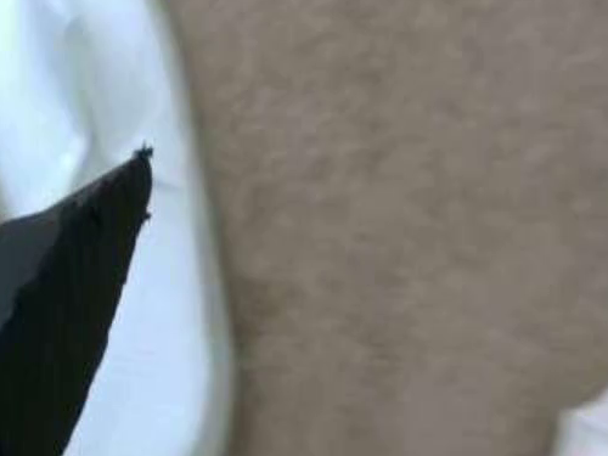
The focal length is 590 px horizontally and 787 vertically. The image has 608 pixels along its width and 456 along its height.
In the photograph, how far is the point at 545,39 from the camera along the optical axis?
30.1 cm

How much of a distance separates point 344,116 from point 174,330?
11.9cm

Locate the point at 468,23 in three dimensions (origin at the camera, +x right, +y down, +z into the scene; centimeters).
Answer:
(9.0, -8.4, 30.9)

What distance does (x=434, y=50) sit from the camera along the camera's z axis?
0.31 metres

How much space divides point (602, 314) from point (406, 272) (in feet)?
0.29

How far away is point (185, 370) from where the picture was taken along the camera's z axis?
0.24m

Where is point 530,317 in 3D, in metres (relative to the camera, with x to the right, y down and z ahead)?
(0.102, 0.030, 0.258)

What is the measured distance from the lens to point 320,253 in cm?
27.9

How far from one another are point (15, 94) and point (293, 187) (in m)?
0.14

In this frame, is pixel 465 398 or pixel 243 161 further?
pixel 243 161

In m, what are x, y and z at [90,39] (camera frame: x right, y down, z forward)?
(-0.103, -0.069, 0.285)

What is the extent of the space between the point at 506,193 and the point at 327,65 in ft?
0.35

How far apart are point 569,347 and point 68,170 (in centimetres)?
23.4

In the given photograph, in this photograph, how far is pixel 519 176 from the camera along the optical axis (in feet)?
0.91

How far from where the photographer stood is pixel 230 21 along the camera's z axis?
1.071ft

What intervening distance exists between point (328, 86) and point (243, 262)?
8.3 centimetres

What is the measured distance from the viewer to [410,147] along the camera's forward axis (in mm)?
290

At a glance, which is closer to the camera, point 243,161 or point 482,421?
point 482,421

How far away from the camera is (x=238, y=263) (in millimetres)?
281

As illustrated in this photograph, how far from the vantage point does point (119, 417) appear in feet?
0.79
